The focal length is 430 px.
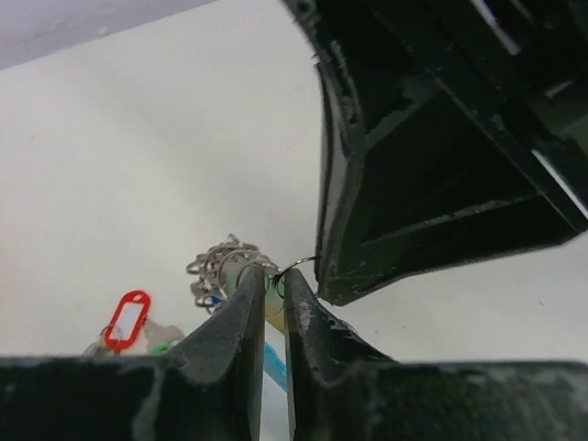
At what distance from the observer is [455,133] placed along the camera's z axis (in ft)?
0.308

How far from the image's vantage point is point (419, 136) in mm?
91

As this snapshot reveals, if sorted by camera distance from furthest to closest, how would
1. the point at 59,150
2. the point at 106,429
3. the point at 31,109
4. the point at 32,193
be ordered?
the point at 31,109 → the point at 59,150 → the point at 32,193 → the point at 106,429

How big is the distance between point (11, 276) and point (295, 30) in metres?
0.473

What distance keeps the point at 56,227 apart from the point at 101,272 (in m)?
0.068

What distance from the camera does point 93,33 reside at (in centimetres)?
58.0

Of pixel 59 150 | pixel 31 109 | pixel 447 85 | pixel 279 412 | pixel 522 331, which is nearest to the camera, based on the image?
pixel 447 85

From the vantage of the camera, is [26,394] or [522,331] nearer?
[26,394]

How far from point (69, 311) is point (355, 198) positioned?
0.276 m

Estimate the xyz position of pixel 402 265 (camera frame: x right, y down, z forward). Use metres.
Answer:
(0.034, 0.014, 0.135)

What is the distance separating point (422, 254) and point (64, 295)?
27.9 cm

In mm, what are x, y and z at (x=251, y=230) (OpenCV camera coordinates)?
(-36, 8, 357)

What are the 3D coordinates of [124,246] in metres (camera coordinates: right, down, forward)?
(-0.137, 0.021, 0.342)

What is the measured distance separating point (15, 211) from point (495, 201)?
15.34 inches

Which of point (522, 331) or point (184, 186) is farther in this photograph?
point (184, 186)

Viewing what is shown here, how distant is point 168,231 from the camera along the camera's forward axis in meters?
0.354

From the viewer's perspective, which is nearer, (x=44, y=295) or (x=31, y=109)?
(x=44, y=295)

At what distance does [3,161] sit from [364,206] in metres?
0.424

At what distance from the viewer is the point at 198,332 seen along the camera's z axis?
3.55 inches

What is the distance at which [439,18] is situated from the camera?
61mm

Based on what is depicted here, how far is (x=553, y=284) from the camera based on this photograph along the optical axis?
1.088ft

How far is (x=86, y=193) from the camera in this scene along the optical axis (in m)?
0.379

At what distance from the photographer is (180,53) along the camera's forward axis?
0.550 m
